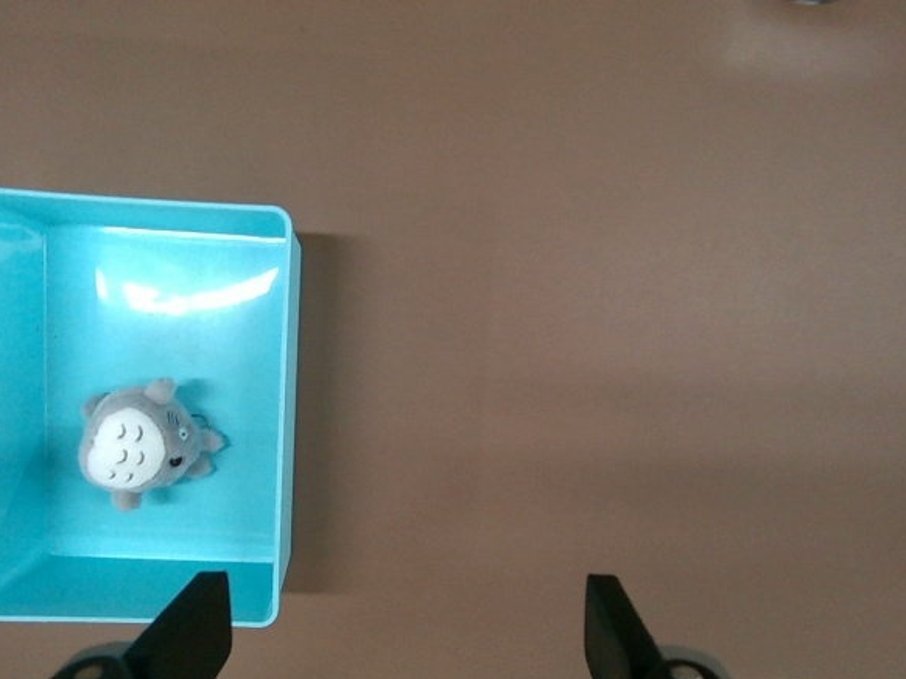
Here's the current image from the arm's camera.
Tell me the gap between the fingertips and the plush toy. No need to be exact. 39 cm.
